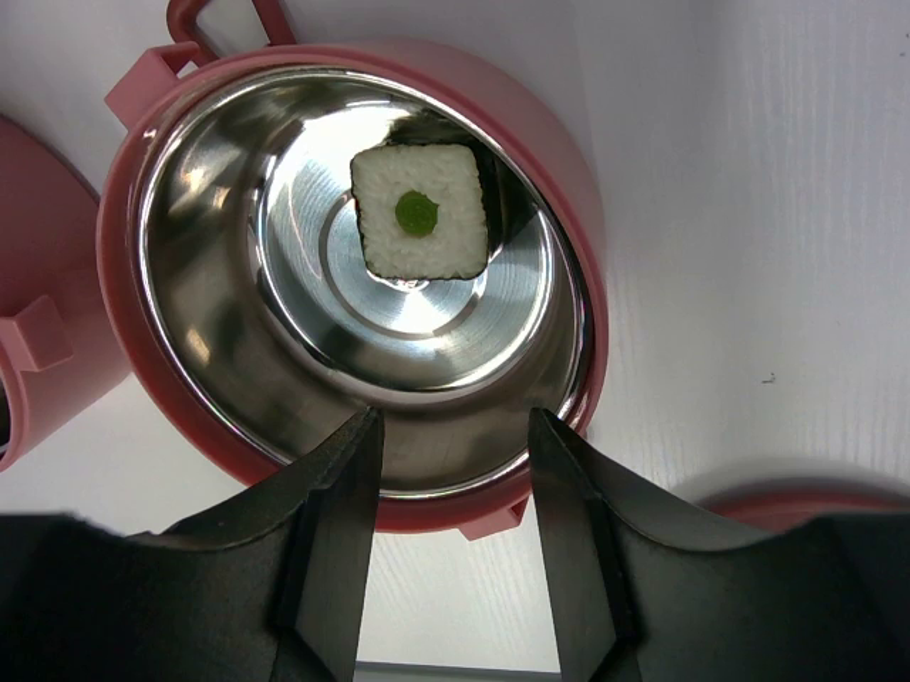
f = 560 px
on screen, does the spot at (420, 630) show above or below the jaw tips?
below

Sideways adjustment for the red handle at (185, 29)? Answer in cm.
9 cm to the left

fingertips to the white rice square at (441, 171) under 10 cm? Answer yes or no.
yes

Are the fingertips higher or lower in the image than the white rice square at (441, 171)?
lower

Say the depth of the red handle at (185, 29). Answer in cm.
around 18 cm

